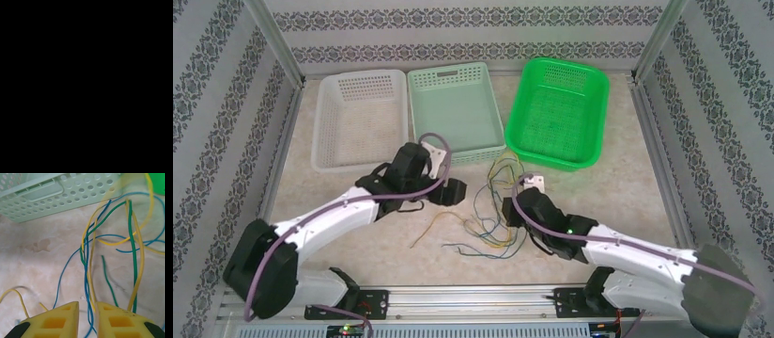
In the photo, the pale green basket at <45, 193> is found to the left of the gripper.
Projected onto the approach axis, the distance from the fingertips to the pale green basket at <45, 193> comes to 16.9 cm.
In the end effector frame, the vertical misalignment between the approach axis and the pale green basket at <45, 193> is 7.0 cm up.
